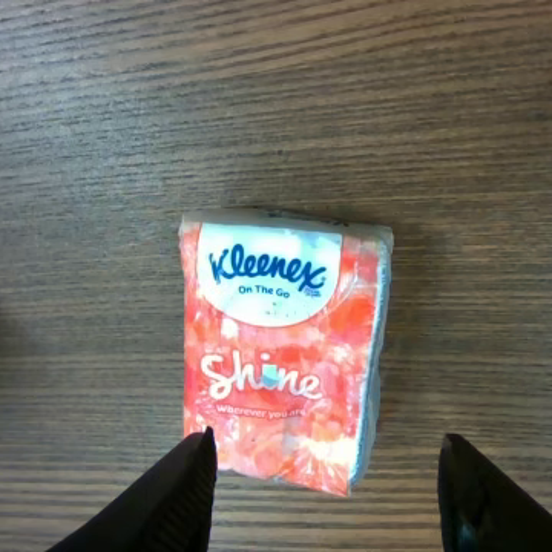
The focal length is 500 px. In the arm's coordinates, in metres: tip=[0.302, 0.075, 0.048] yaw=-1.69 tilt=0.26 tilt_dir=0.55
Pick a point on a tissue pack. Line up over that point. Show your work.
Tissue pack: pixel (285, 351)
Spot straight below the gripper: (347, 381)
Offset right in the picture ≈ -0.016 m
Offset up in the picture ≈ 0.006 m
Picture right, in the arm's axes = (cos(yaw), sin(yaw)) = (cos(-1.69), sin(-1.69)) = (-0.119, -0.993)
Picture up, in the arm's axes = (-sin(yaw), cos(yaw)) = (0.993, -0.119)
Move = offset right × picture right + offset up × picture up = -0.016 × (-0.119, -0.993) + 0.006 × (0.993, -0.119) = (0.008, 0.015) m
Goal = tip + move = (0.302, 0.075) + (0.008, 0.015) = (0.310, 0.090) m
Length of the move = √(0.008² + 0.015²) = 0.017 m
Lined up already (within 0.02 m)? 0.017 < 0.02, so yes
